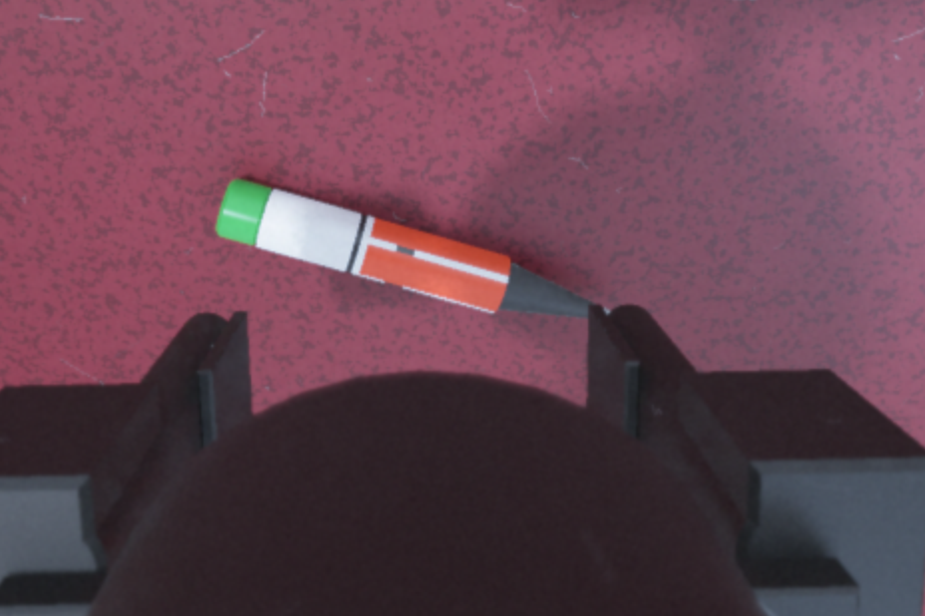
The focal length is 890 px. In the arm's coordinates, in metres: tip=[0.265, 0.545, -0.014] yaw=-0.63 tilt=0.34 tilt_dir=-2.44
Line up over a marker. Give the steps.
Marker: pixel (387, 252)
Where the gripper would land: (437, 185)
Gap right in the picture ≈ -0.011 m
Gap up in the picture ≈ -0.010 m
Picture right, in the arm's axes = (cos(yaw), sin(yaw)) = (cos(-0.63), sin(-0.63)) = (0.808, -0.589)
Picture up, in the arm's axes = (-sin(yaw), cos(yaw)) = (0.589, 0.808)
Move = gap right × picture right + gap up × picture up = -0.011 × (0.808, -0.589) + (-0.010) × (0.589, 0.808) = (-0.015, -0.002) m
Target = tip + move = (0.265, 0.545) + (-0.015, -0.002) = (0.250, 0.543) m
Distance to move = √((-0.015)² + (-0.002)²) = 0.015 m
Lined up already (within 0.02 m)? 0.015 < 0.02, so yes
